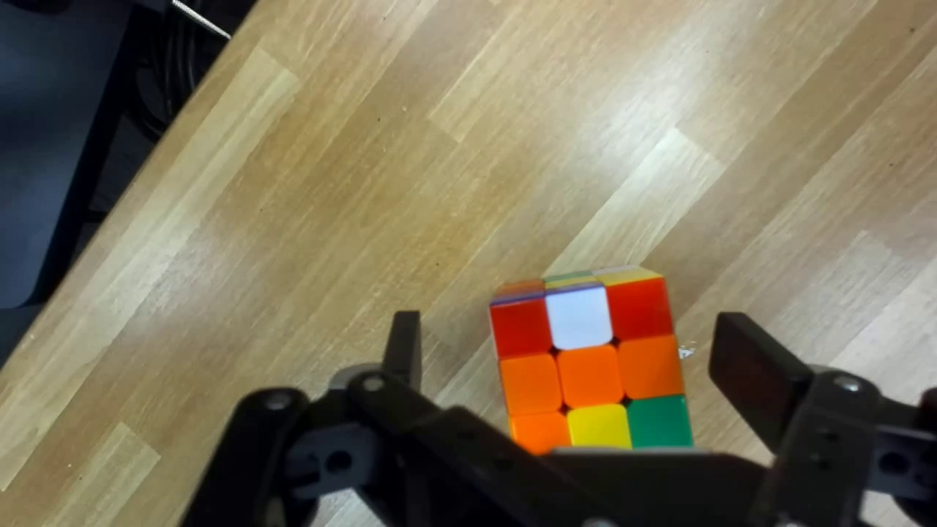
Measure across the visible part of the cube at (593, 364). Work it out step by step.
Real size ≈ 5.0 cm
Opposite edges: (501, 380), (677, 351)
Size in pixels = √((677 − 501)² + (380 − 351)²) = 178 px
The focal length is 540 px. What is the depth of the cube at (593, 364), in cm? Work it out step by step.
Distance = focal length × real size / size in pixels = 540 × 5.0 / 178 = 15.2 cm
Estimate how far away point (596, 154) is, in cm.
21.5
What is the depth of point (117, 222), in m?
0.239
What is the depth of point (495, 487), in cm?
7.9
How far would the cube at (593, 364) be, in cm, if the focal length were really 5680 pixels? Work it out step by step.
Distance = focal length × real size / size in pixels = 5680 × 5.0 / 178 = 159.6 cm
